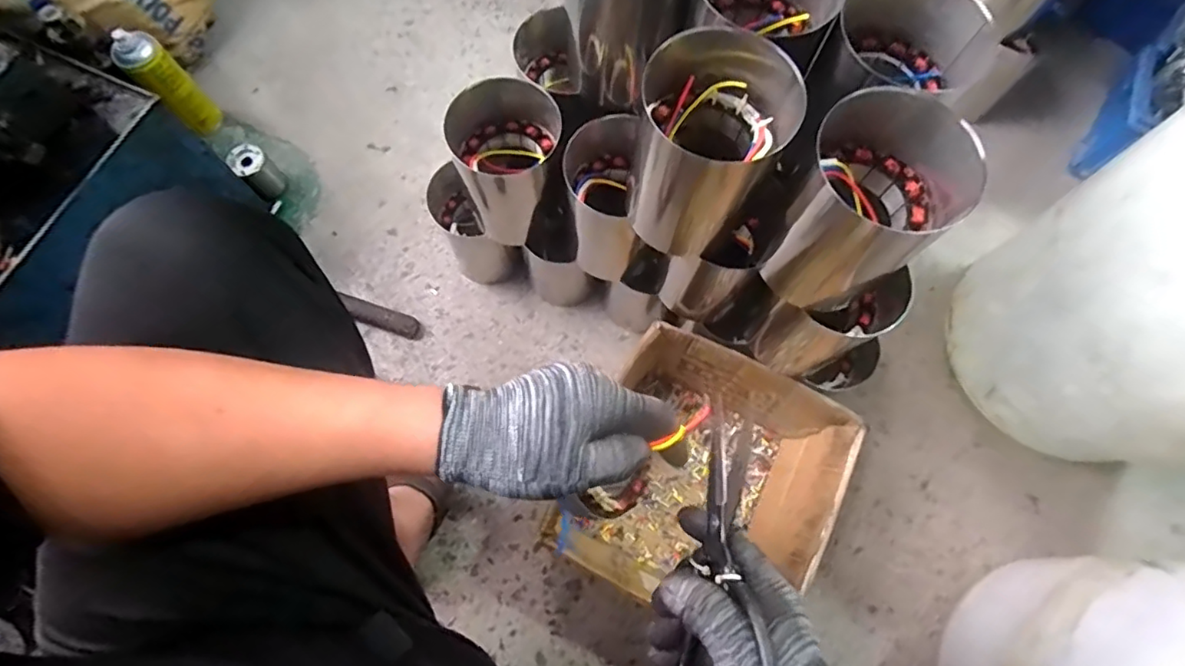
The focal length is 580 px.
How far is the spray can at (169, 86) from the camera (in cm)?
87.0
